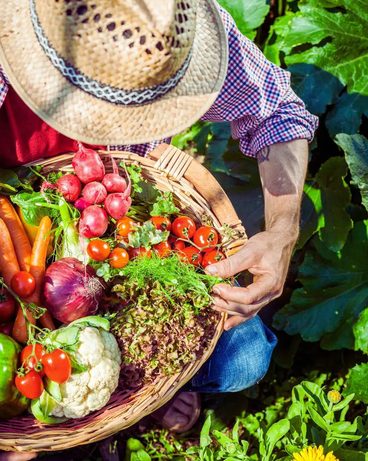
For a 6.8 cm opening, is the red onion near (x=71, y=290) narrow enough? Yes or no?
no

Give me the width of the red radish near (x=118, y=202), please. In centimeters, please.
roughly 3.7 cm

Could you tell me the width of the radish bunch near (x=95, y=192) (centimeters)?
roughly 13.8 cm

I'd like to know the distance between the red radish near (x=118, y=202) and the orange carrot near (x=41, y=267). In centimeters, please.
roughly 15.6 cm

